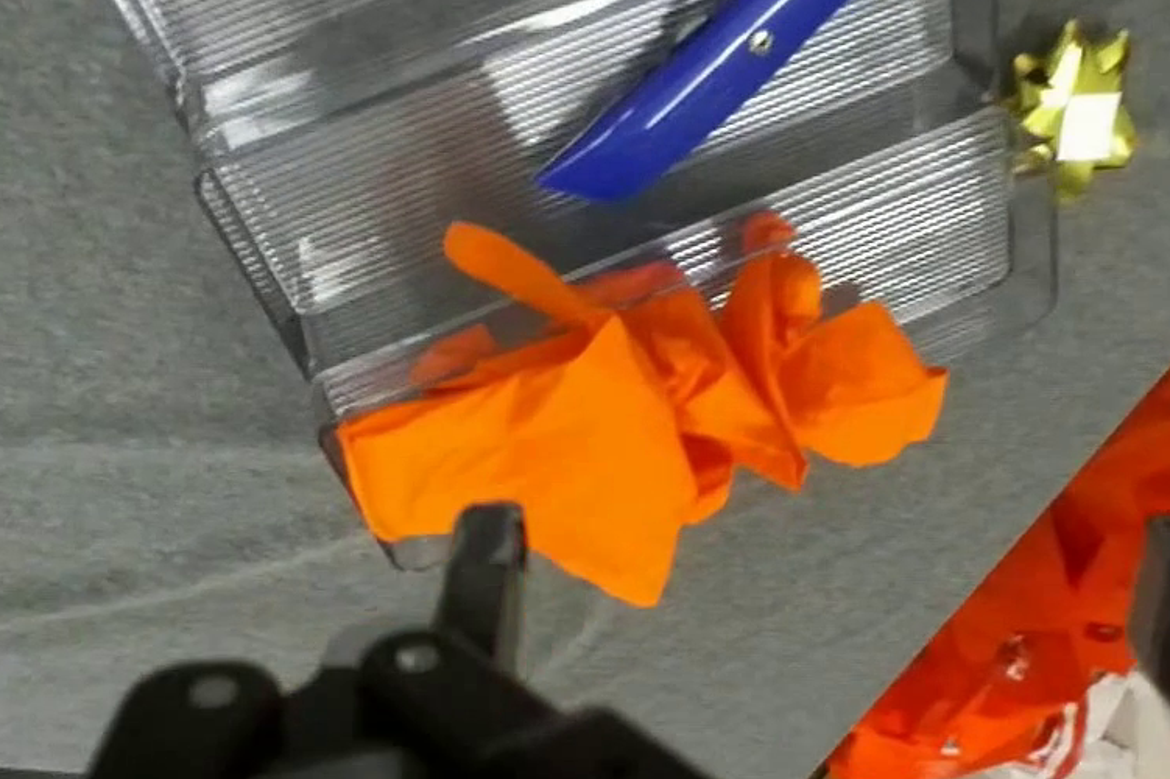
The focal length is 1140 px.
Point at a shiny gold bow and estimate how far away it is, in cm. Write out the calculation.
Location: (1072, 116)
Edge pixels: (1066, 24), (1080, 193)
Apparent span = sqrt((1080 - 1066)^2 + (193 - 24)^2) = 170 px
Actual span ≈ 6.4 cm
Depth = focal length * actual span / apparent span = 1140 * 6.4 / 170 = 42.9 cm
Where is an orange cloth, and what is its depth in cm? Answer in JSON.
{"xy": [602, 424], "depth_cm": 32.9}
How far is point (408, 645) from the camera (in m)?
0.115
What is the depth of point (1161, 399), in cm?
146.0
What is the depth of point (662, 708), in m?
0.657
